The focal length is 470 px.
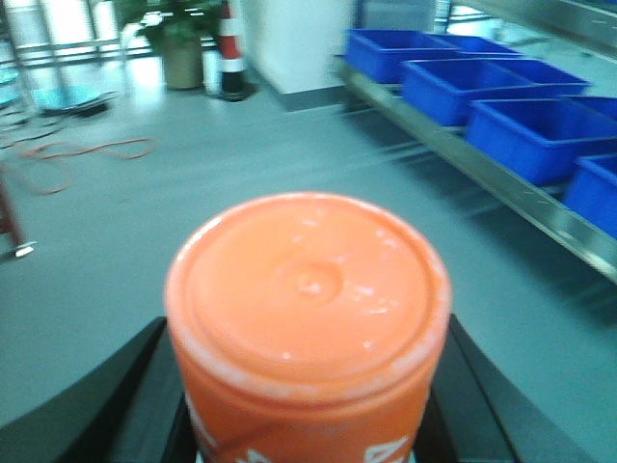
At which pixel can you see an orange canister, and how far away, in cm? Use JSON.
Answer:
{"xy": [306, 290], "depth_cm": 9.2}

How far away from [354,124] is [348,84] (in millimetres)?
260

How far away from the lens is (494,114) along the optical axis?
1604 mm

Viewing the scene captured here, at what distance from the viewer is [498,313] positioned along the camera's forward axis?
1524 mm

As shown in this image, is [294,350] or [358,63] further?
[358,63]

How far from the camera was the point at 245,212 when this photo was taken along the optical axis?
0.11m

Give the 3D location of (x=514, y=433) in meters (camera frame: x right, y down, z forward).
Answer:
(0.037, 0.038, 0.083)

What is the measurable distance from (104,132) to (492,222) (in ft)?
5.93

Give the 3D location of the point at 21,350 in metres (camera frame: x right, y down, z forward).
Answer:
(-0.776, 0.392, 1.352)

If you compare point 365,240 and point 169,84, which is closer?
point 365,240

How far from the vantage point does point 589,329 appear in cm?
148.8

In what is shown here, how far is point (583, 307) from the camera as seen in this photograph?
1562 millimetres

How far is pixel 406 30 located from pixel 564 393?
1773 mm

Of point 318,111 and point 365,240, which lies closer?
point 365,240

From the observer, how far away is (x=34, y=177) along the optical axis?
6.613 ft

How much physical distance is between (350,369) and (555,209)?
5.099ft

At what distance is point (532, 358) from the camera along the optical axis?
4.577ft

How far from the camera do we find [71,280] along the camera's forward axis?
156.7cm
